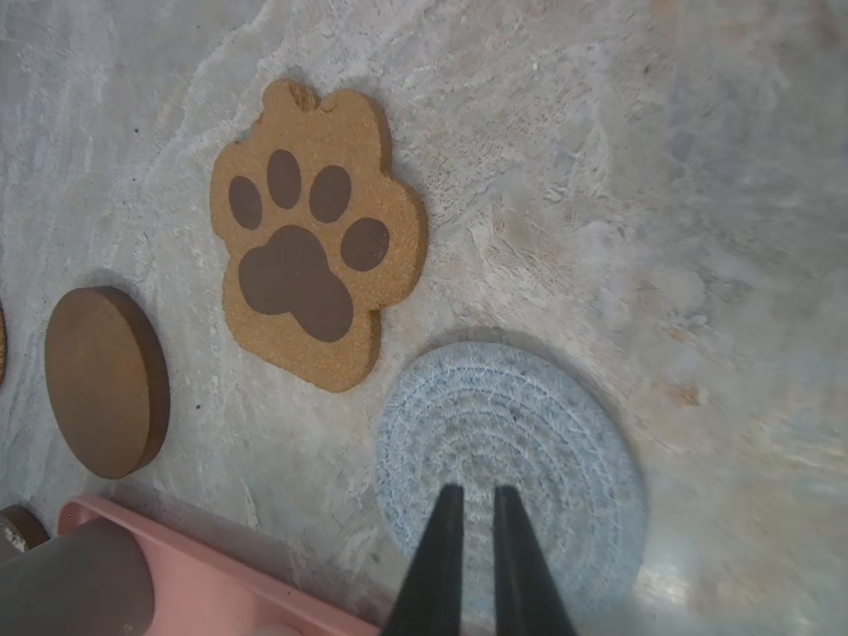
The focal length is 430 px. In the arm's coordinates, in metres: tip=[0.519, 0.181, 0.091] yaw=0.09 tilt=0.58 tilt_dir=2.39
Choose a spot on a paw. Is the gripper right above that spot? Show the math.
Paw: pixel (320, 224)
Where the gripper would land: (544, 409)
Gap right in the image ~ -0.098 m
Gap up in the image ~ 0.062 m
Image right, in the arm's axes = (cos(yaw), sin(yaw)) = (cos(0.09), sin(0.09)) = (0.996, 0.090)
Image up, in the arm's axes = (-sin(yaw), cos(yaw)) = (-0.090, 0.996)
Move = gap right * image right + gap up * image up = -0.098 * (0.996, 0.090) + 0.062 * (-0.090, 0.996) = (-0.103, 0.053) m
New position = tip + move = (0.519, 0.181) + (-0.103, 0.053) = (0.416, 0.234) m
Distance to move = sqrt((-0.103)**2 + 0.053**2) = 0.116 m
Lined up (within 0.02 m)? 0.116 >= 0.02, so no
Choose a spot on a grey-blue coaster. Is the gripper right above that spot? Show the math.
Grey-blue coaster: pixel (491, 419)
Where the gripper would land: (544, 409)
Gap right in the image ~ -0.021 m
Gap up in the image ~ -0.006 m
Image right, in the arm's axes = (cos(yaw), sin(yaw)) = (cos(0.09), sin(0.09)) = (0.996, 0.090)
Image up, in the arm's axes = (-sin(yaw), cos(yaw)) = (-0.090, 0.996)
Move = gap right * image right + gap up * image up = -0.021 * (0.996, 0.090) + (-0.006) * (-0.090, 0.996) = (-0.020, -0.008) m
New position = tip + move = (0.519, 0.181) + (-0.020, -0.008) = (0.499, 0.173) m
Distance to move = sqrt((-0.020)**2 + (-0.008)**2) = 0.022 m
Lined up (within 0.02 m)? 0.022 >= 0.02, so no
